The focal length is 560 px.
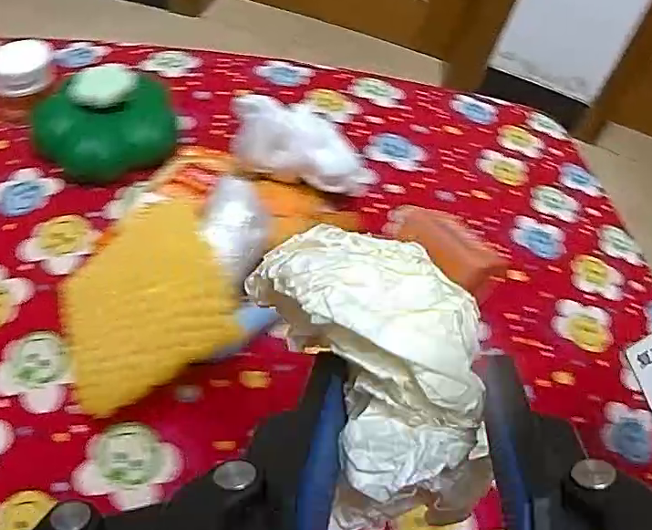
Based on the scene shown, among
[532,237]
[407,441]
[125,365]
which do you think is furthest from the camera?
[532,237]

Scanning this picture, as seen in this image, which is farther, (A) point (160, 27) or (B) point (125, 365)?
(A) point (160, 27)

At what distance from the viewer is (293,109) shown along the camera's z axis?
30.9 centimetres

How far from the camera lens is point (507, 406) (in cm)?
9.6

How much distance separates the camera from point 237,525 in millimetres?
73

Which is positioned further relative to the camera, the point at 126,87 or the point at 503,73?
the point at 503,73

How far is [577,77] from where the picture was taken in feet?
4.874

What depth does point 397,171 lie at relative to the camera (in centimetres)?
36.5

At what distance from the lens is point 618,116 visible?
5.791 feet

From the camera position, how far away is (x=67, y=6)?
1464 millimetres

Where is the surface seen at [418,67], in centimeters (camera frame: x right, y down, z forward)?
(27.4, -60.9, 164.6)

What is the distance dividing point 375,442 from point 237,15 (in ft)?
5.737

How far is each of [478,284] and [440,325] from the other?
14.6cm

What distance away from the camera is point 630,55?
4.550 feet

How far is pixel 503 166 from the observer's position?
15.82 inches

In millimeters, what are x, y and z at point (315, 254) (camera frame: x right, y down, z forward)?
(-2, -2, 120)

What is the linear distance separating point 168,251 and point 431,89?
31.0 centimetres

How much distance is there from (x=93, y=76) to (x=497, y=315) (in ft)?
0.895

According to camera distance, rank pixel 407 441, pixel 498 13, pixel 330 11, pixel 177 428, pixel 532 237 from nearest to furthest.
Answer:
pixel 407 441 < pixel 177 428 < pixel 532 237 < pixel 498 13 < pixel 330 11

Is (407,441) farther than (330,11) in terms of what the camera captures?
No

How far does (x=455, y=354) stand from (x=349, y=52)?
1.648 meters

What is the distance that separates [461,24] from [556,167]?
131.6 cm

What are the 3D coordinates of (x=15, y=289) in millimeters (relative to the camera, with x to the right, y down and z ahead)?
(-151, 14, 242)
